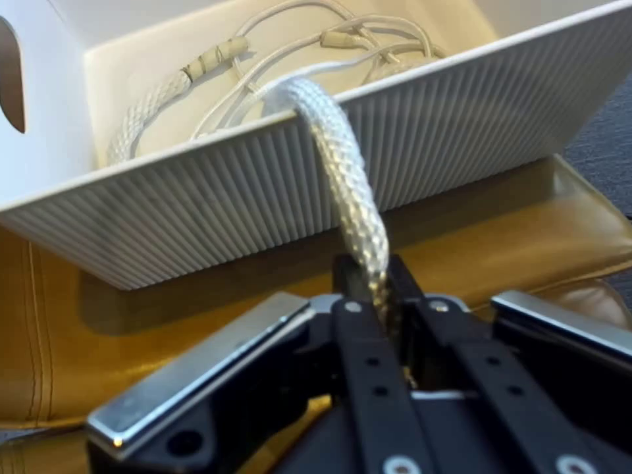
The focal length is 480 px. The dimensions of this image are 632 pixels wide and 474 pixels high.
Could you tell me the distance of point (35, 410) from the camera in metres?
0.281

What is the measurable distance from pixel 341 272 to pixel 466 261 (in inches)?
8.13

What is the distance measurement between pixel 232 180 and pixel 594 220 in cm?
26.3

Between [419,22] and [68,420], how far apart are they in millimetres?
425

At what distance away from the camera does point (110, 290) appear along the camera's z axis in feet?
1.125

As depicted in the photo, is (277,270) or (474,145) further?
(277,270)

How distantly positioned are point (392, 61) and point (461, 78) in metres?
0.212

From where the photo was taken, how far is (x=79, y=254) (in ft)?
0.875

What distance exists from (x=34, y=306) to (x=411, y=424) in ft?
1.035

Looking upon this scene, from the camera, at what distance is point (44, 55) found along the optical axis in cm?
35.9

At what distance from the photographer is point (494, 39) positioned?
417 millimetres

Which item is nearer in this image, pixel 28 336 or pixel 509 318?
pixel 509 318

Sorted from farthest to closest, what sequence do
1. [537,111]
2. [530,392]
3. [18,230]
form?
[537,111]
[18,230]
[530,392]

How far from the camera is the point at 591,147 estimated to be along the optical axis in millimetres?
1193

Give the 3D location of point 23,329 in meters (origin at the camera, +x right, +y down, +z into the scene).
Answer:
(-0.186, 0.059, 0.297)

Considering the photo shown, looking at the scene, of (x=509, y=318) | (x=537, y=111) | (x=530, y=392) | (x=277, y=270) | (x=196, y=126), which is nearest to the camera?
(x=530, y=392)

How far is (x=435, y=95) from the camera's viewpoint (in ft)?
0.757

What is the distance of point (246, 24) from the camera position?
0.460 metres

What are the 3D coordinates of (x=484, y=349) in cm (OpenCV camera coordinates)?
(3.5, 2.3, 10.3)

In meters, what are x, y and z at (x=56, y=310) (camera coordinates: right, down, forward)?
(-0.179, 0.051, 0.324)

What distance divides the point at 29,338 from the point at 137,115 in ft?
0.678

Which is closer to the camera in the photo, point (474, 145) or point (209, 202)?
point (209, 202)

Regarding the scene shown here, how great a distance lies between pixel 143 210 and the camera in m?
0.246
